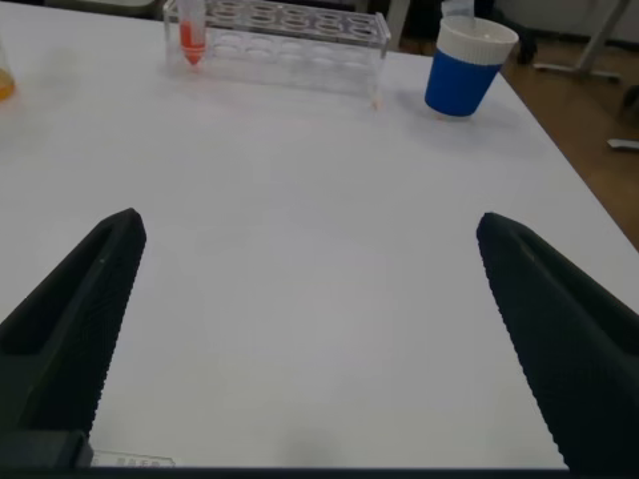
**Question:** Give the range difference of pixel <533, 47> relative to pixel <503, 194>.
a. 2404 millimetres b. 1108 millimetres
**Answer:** a

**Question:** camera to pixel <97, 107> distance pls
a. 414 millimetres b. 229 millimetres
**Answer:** a

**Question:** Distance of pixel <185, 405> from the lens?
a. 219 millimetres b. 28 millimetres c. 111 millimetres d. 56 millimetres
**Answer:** a

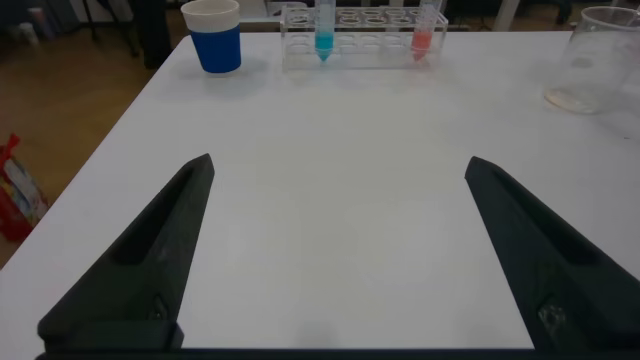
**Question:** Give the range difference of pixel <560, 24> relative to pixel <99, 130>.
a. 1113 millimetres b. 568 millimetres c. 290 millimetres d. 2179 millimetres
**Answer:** a

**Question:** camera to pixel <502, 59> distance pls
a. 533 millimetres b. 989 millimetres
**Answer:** a

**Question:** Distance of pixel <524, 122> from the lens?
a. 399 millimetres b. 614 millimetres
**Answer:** a

